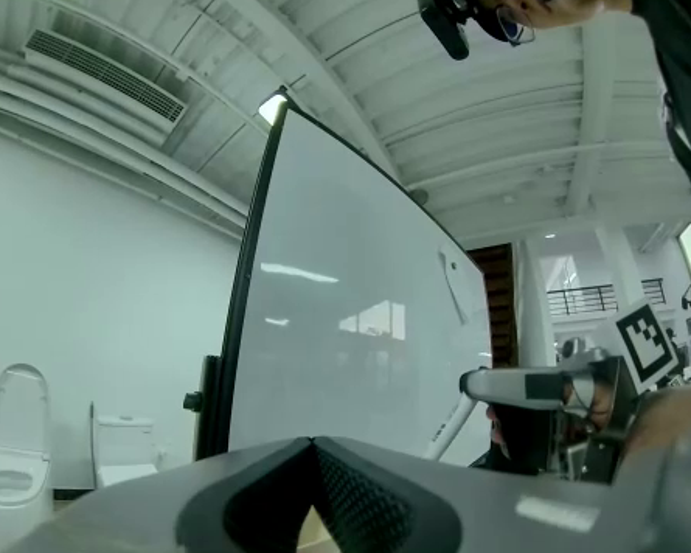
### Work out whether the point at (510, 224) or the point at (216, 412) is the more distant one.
point at (510, 224)

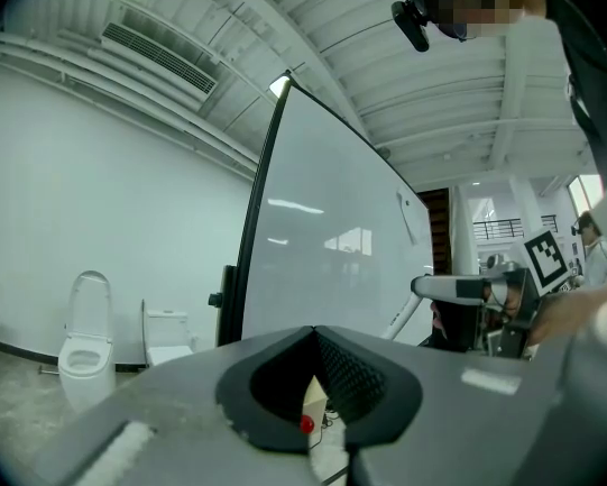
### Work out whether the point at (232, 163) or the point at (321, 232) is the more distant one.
point at (232, 163)

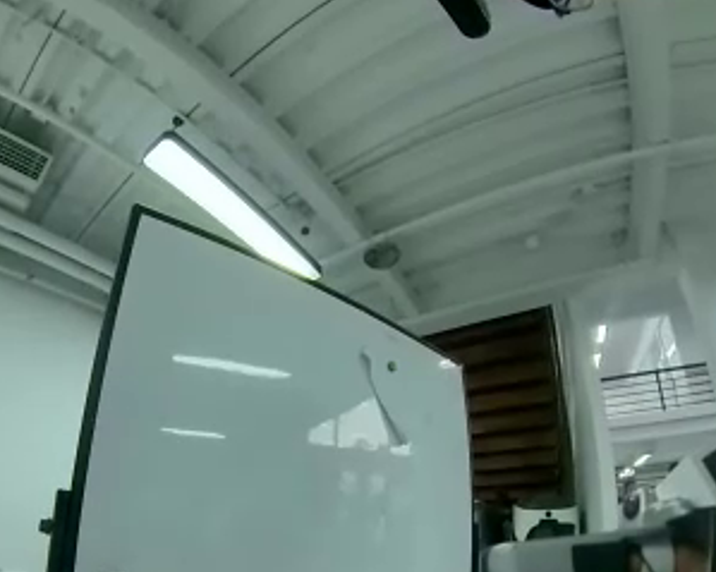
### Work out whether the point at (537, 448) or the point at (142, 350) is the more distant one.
point at (537, 448)

